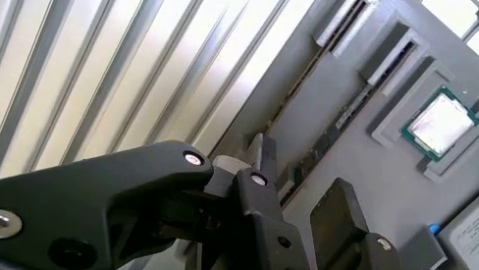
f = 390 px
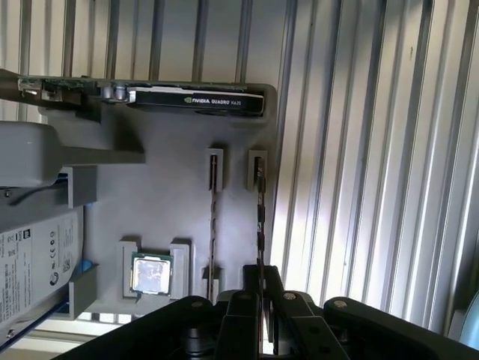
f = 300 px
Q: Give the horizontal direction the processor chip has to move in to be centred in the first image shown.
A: left
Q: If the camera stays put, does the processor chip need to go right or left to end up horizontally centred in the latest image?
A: right
